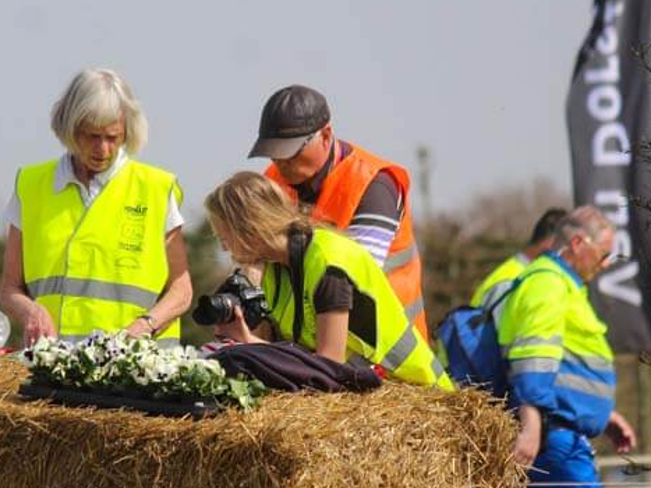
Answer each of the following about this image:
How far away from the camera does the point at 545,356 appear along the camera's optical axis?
1558 cm

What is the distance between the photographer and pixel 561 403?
15876 millimetres

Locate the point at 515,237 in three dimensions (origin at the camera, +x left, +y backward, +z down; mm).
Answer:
(-2062, -37764, -68)

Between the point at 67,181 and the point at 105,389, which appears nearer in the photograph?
the point at 105,389

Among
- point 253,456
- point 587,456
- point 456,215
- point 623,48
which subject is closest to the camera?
point 253,456

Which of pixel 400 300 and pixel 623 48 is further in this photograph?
pixel 623 48

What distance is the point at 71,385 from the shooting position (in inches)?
422

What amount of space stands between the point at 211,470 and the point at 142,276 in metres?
3.39

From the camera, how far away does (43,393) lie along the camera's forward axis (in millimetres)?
10854

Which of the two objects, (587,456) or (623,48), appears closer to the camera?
(587,456)

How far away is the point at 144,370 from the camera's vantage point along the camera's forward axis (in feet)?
34.0

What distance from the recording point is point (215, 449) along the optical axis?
9.69m

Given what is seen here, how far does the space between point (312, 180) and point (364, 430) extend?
8.59 ft

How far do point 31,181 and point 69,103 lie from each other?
0.73 metres

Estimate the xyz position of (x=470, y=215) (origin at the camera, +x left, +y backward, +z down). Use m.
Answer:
(-2.10, -50.29, -0.41)

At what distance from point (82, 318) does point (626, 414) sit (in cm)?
2501

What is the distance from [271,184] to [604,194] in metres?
10.8

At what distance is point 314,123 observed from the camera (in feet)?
40.5

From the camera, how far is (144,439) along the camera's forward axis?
10021mm

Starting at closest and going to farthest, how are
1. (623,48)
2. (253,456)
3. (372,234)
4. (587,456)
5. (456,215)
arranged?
(253,456)
(372,234)
(587,456)
(623,48)
(456,215)

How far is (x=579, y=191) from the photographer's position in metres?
22.1

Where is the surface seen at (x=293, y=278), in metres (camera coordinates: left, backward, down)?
(0.10, -11.35, 0.11)

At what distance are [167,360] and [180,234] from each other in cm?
311
